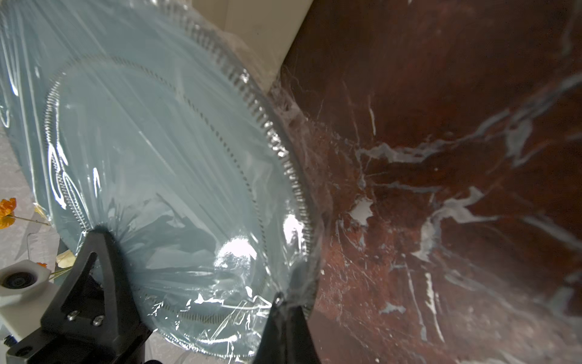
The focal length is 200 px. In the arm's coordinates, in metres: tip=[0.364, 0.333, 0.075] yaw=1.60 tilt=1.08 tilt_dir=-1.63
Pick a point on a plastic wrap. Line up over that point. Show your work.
Plastic wrap: pixel (150, 143)
Where the gripper would land: (380, 252)
Offset right in the image ≈ -0.056 m
Offset up in the image ≈ 0.062 m
Image right, in the arm's axes = (cos(yaw), sin(yaw)) = (cos(1.60), sin(1.60)) = (-0.029, 1.000)
Image up, in the arm's axes = (-sin(yaw), cos(yaw)) = (-1.000, -0.029)
Move = offset right × image right + offset up × image up = -0.056 × (-0.029, 1.000) + 0.062 × (-1.000, -0.029) = (-0.060, -0.058) m
New position = tip + move = (0.364, 0.333) + (-0.060, -0.058) = (0.304, 0.275) m
Length of the move = √((-0.060)² + (-0.058)²) = 0.083 m
Lined up to begin with (within 0.02 m)? 0.083 ≥ 0.02, so no
